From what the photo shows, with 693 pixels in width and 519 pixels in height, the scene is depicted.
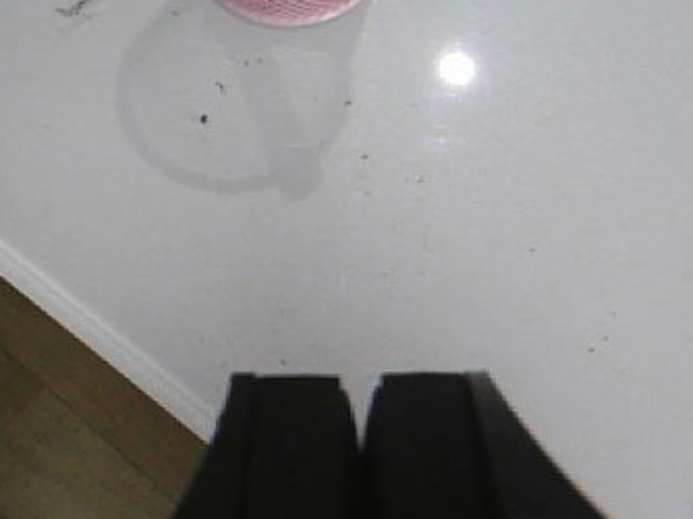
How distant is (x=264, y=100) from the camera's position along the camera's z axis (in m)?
0.402

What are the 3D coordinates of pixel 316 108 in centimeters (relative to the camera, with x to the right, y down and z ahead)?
(-1.2, -6.0, 40.1)

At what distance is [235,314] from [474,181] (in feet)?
0.343

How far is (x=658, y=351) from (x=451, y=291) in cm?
7.6

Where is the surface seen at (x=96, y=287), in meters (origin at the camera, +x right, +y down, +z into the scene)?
(-0.090, 0.010, 0.370)

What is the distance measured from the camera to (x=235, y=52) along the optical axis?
0.409m

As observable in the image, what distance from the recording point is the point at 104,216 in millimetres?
381

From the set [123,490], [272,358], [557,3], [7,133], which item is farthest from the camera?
[123,490]

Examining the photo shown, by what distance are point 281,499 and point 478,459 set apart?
0.79 inches

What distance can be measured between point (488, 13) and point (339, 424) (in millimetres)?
343

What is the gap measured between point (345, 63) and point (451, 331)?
0.118 meters

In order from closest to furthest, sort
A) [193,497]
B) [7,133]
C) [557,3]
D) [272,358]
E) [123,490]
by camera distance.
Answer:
[193,497]
[272,358]
[7,133]
[557,3]
[123,490]

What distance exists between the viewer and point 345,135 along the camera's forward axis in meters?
0.397

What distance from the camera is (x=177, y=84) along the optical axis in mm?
403

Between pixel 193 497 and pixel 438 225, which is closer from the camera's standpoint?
pixel 193 497

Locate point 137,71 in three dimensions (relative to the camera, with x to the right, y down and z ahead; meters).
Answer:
(-0.083, -0.075, 0.404)

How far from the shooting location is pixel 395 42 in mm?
414

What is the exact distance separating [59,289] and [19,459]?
2.735 ft

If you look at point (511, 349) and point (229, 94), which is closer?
point (511, 349)

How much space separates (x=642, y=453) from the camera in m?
0.358

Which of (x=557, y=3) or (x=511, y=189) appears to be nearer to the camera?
(x=511, y=189)

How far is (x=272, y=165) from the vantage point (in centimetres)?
39.2

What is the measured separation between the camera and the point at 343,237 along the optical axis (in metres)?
0.382
